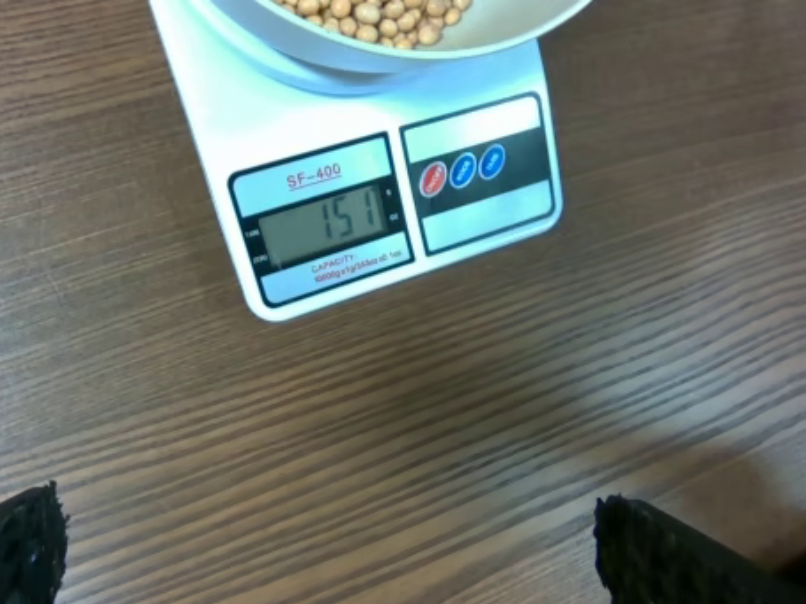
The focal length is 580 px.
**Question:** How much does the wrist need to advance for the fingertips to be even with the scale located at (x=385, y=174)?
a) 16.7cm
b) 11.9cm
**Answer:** a

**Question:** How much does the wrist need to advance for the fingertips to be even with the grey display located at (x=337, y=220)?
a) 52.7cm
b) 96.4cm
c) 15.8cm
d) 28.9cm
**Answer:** c

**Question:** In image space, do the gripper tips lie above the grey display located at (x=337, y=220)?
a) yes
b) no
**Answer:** b

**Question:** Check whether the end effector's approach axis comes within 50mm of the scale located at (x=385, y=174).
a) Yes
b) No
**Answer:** a

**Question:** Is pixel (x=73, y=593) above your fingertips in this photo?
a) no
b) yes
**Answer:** a

